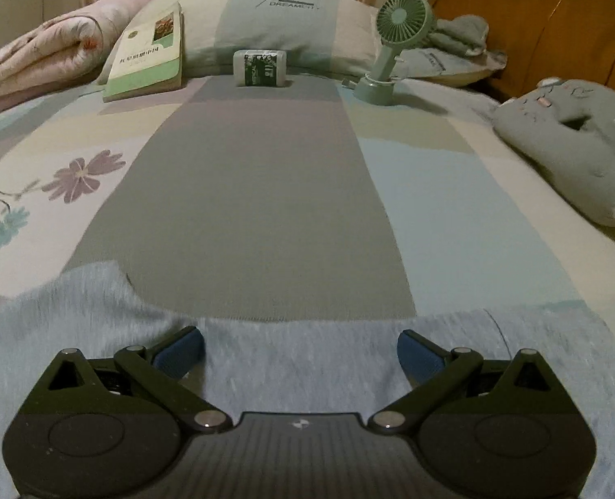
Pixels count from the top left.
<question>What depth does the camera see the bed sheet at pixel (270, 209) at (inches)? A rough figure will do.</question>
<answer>9 inches.</answer>
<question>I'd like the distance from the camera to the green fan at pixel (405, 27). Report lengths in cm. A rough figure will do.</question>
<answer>35 centimetres.</answer>
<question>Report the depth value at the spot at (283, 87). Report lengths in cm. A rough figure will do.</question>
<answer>45 centimetres.</answer>
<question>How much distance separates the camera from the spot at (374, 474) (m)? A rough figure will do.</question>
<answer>0.04 metres.</answer>
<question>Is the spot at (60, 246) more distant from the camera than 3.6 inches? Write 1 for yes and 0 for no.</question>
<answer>1</answer>
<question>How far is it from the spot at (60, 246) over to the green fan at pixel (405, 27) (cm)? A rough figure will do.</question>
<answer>51 centimetres.</answer>
